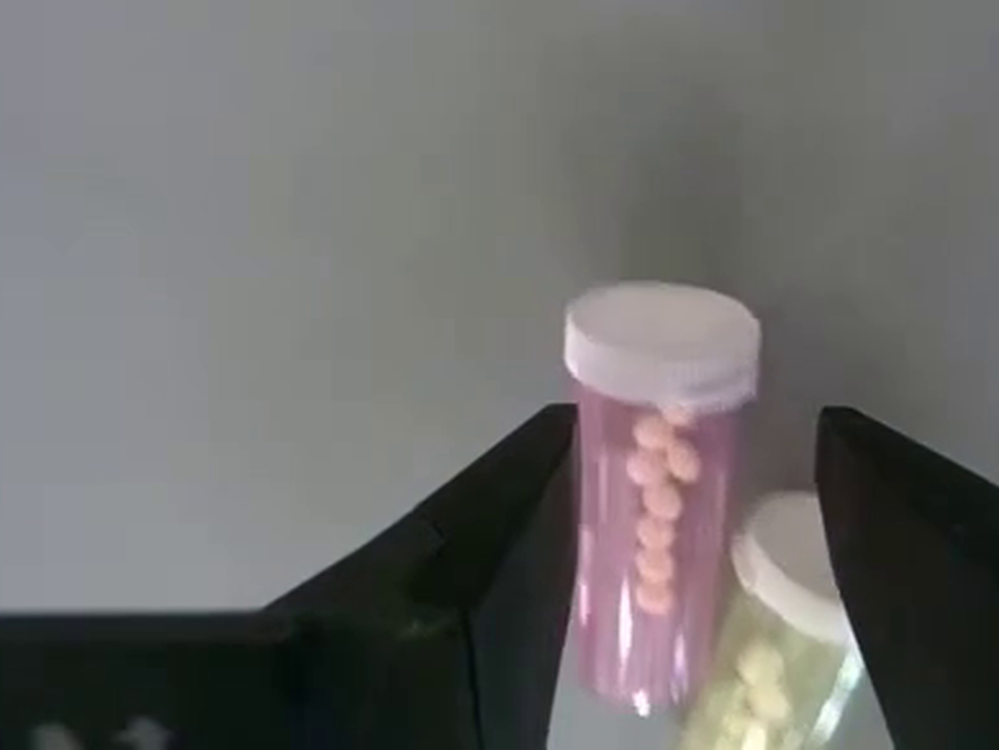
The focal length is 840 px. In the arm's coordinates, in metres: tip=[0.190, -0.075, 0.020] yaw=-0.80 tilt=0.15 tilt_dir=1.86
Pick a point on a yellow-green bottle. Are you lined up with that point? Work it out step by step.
Yellow-green bottle: pixel (761, 635)
Where the gripper would land: (704, 430)
Gap right in the image ≈ 0.009 m
Gap up in the image ≈ -0.037 m
Image right, in the arm's axes = (cos(yaw), sin(yaw)) = (cos(-0.80), sin(-0.80)) = (0.697, -0.717)
Image up, in the arm's axes = (-sin(yaw), cos(yaw)) = (0.717, 0.697)
Move = gap right × image right + gap up × image up = 0.009 × (0.697, -0.717) + (-0.037) × (0.717, 0.697) = (-0.020, -0.032) m
Goal = tip + move = (0.190, -0.075) + (-0.020, -0.032) = (0.170, -0.107) m
Length of the move = √((-0.020)² + (-0.032)²) = 0.038 m
Lined up (within 0.02 m)? 0.038 ≥ 0.02, so no
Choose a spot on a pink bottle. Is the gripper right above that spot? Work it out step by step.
Pink bottle: pixel (661, 509)
Where the gripper would land: (704, 430)
Gap right in the image ≈ -0.007 m
Gap up in the image ≈ -0.013 m
Image right, in the arm's axes = (cos(yaw), sin(yaw)) = (cos(-0.80), sin(-0.80)) = (0.697, -0.717)
Image up, in the arm's axes = (-sin(yaw), cos(yaw)) = (0.717, 0.697)
Move = gap right × image right + gap up × image up = -0.007 × (0.697, -0.717) + (-0.013) × (0.717, 0.697) = (-0.014, -0.004) m
Goal = tip + move = (0.190, -0.075) + (-0.014, -0.004) = (0.176, -0.079) m
Length of the move = √((-0.014)² + (-0.004)²) = 0.015 m
Lined up (within 0.02 m)? 0.015 < 0.02, so yes
